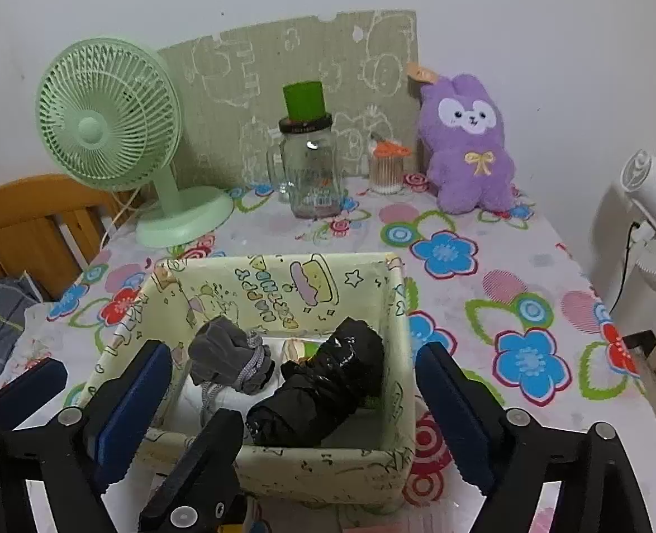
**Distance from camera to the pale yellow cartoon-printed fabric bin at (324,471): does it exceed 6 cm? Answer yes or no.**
yes

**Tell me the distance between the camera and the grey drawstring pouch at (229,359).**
21.6 cm

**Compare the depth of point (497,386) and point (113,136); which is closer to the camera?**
point (497,386)

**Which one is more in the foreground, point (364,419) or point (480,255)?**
point (364,419)

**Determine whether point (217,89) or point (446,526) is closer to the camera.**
point (446,526)

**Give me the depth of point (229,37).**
44.6 cm

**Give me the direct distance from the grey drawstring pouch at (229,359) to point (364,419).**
10.9 cm

